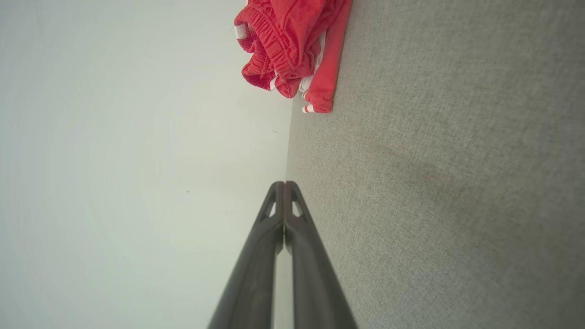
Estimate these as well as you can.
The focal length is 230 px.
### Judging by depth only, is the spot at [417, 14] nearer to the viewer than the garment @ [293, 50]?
Yes

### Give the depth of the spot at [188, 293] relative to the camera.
80.0 centimetres

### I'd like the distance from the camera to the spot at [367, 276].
16.7 centimetres

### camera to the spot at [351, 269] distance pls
18.5 centimetres

